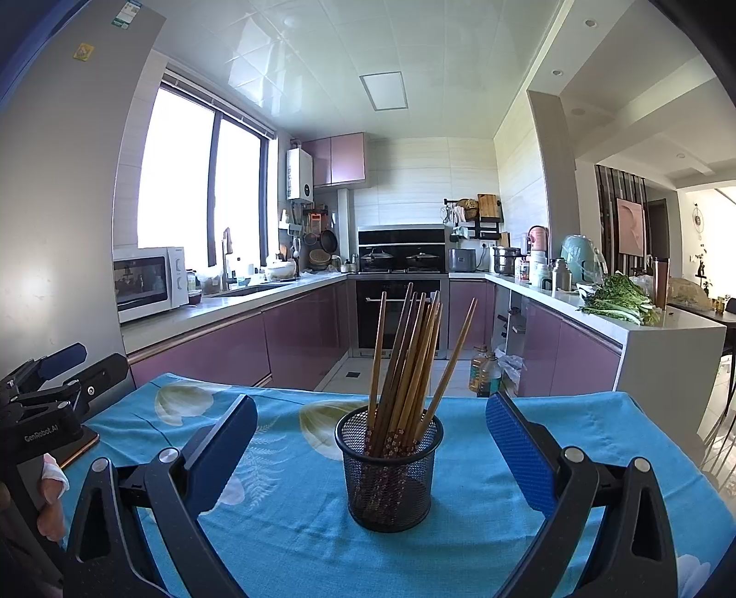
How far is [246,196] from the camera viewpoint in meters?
2.085

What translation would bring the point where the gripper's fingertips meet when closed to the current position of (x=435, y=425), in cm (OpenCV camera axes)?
(5.3, 5.2, 8.6)

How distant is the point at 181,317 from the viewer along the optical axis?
0.786 metres

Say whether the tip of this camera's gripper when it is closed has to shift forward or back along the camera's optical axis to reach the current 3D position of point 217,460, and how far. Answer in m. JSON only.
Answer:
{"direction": "back", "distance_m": 0.057}

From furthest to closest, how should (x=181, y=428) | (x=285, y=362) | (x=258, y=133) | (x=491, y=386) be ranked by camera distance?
(x=258, y=133)
(x=491, y=386)
(x=285, y=362)
(x=181, y=428)

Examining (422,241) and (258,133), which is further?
(422,241)

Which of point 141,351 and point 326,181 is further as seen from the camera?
point 326,181

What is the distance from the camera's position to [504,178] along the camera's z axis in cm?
232.4

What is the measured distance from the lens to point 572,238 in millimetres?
1307

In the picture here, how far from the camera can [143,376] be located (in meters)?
0.564

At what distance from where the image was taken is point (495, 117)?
1933 mm

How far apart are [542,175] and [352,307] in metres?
1.919

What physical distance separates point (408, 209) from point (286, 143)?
142.8cm

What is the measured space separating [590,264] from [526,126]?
45.39 inches

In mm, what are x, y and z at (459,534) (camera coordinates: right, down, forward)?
(79, 188, 182)

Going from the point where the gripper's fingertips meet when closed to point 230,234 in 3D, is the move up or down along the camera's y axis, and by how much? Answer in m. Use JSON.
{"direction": "up", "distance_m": 0.514}

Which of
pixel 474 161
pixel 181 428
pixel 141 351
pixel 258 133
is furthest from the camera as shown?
pixel 474 161

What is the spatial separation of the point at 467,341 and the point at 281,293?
67.48 inches

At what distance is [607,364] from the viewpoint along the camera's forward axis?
521 mm

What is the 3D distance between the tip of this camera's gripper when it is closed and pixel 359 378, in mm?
2122

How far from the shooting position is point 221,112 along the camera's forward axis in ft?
4.771

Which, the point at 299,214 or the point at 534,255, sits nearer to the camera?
the point at 534,255

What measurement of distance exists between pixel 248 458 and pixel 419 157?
3.111 m

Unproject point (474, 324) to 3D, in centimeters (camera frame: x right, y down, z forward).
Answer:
(92.9, 6.2, 236.4)

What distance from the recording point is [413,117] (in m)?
2.122

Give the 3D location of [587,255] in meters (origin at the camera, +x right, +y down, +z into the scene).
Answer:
(1.246, -0.355, 1.221)

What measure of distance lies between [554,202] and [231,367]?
6.583 feet
